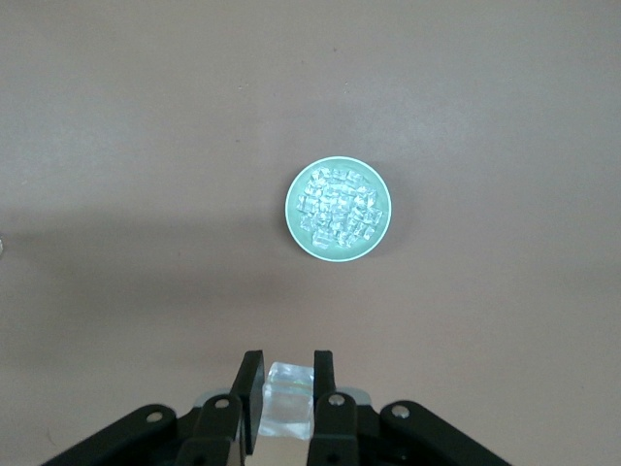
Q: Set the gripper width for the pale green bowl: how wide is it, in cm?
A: 13.6 cm
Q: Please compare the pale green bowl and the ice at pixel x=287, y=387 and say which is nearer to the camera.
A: The ice
